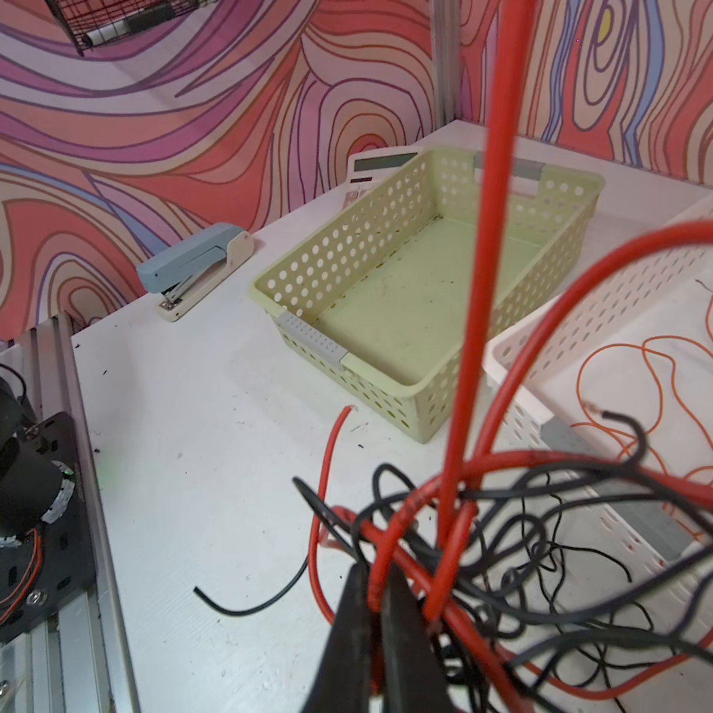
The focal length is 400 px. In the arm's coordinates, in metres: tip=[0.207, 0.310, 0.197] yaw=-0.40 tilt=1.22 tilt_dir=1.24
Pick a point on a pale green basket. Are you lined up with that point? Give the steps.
Pale green basket: at (363, 295)
Going straight down, the gripper lands at: (427, 682)
Gap right in the picture ≈ -0.040 m
Gap up in the picture ≈ 0.333 m
Picture right, in the arm's axes = (cos(yaw), sin(yaw)) = (cos(-0.40), sin(-0.40)) = (0.921, -0.389)
Picture up, in the arm's axes = (-sin(yaw), cos(yaw)) = (0.389, 0.921)
Move = gap right × picture right + gap up × picture up = -0.040 × (0.921, -0.389) + 0.333 × (0.389, 0.921) = (0.093, 0.322) m
Goal = tip + move = (0.207, 0.310) + (0.093, 0.322) = (0.300, 0.632) m
Distance to move = √(0.093² + 0.322²) = 0.335 m
Lined up (within 0.02 m)? 0.335 ≥ 0.02, so no
